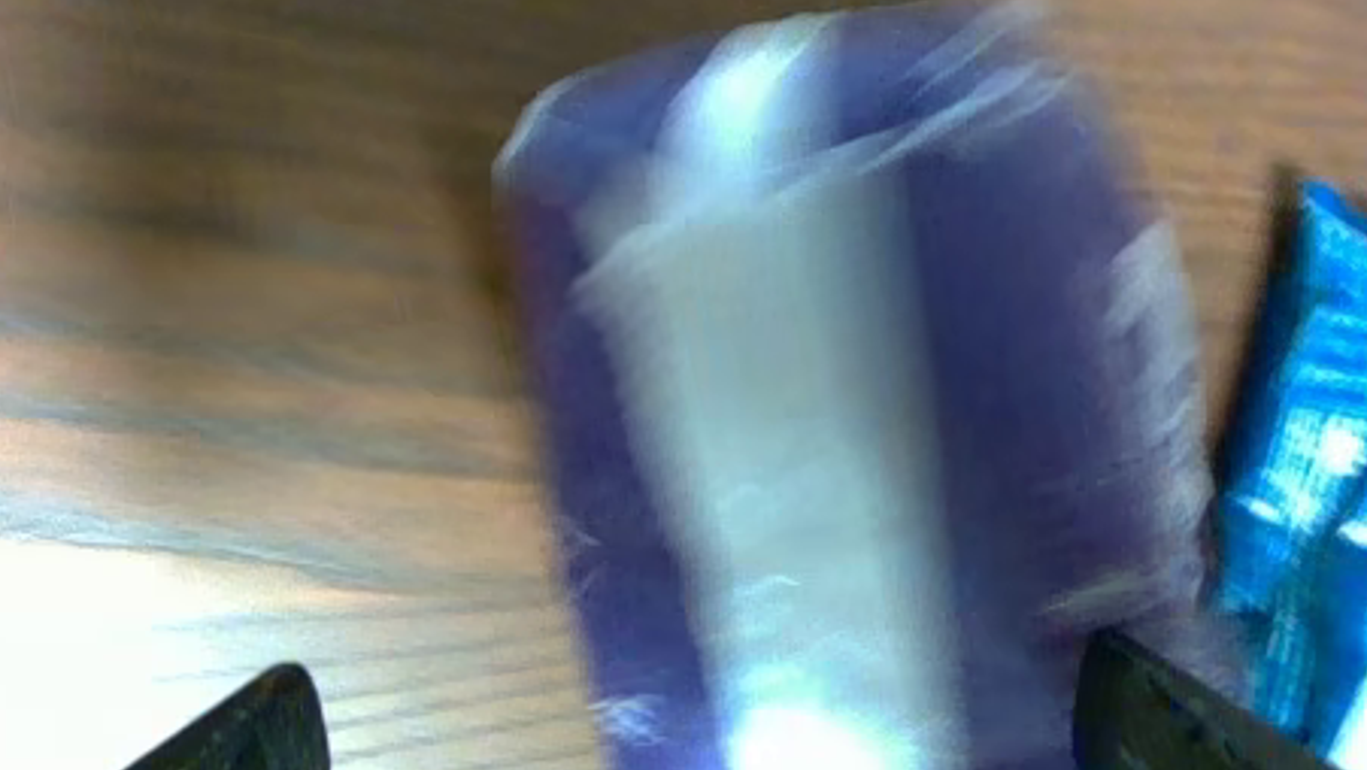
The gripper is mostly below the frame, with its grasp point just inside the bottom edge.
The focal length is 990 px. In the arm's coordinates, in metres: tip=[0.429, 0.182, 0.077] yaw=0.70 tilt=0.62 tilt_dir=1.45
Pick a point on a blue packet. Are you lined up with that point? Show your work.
Blue packet: at (1335, 395)
Spot straight below the gripper: (448, 567)
Gap right in the image ≈ 0.219 m
Gap up in the image ≈ 0.029 m
Image right, in the arm's axes = (cos(yaw), sin(yaw)) = (cos(0.70), sin(0.70)) = (0.765, 0.644)
Image up, in the arm's axes = (-sin(yaw), cos(yaw)) = (-0.644, 0.765)
Move = gap right * image right + gap up * image up = 0.219 * (0.765, 0.644) + 0.029 * (-0.644, 0.765) = (0.149, 0.163) m
Goal = tip + move = (0.429, 0.182) + (0.149, 0.163) = (0.578, 0.345) m
Distance to move = sqrt(0.149^2 + 0.163^2) = 0.221 m
Lined up (within 0.02 m)? 0.221 >= 0.02, so no
